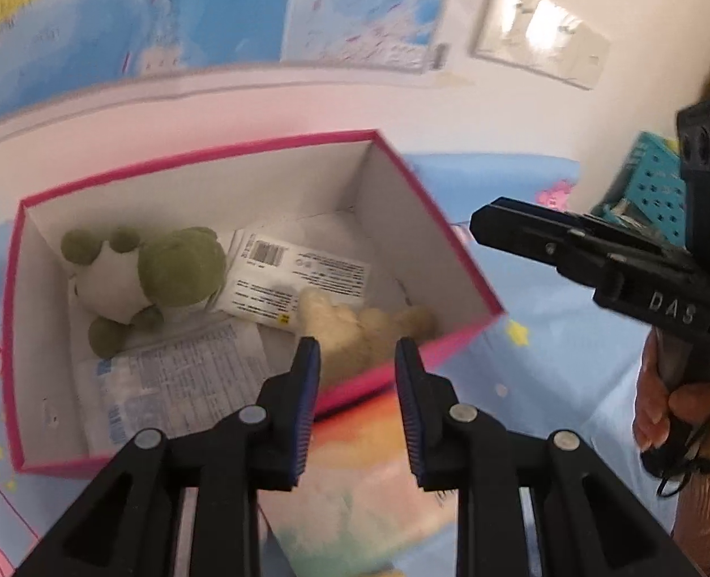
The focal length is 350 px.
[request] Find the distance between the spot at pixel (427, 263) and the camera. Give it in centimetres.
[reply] That's 25.3 centimetres.
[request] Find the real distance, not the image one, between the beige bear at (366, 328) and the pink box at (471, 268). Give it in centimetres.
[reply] I'd say 7.8 centimetres.
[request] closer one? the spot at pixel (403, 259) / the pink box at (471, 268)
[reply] The pink box at (471, 268).
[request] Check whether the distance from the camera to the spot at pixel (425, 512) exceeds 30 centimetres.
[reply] nope
